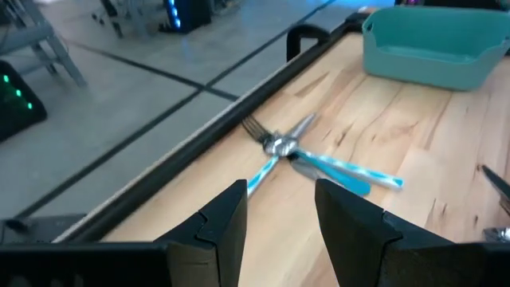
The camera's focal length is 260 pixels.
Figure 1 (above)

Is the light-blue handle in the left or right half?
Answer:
right
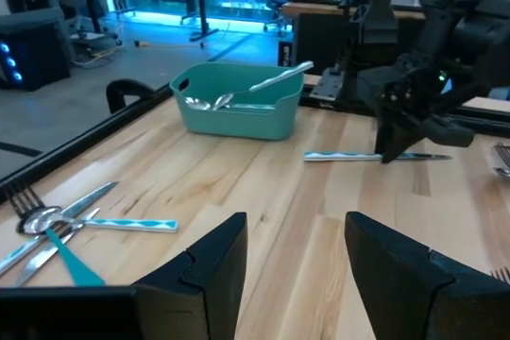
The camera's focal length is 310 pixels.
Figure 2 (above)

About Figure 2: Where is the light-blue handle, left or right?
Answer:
left
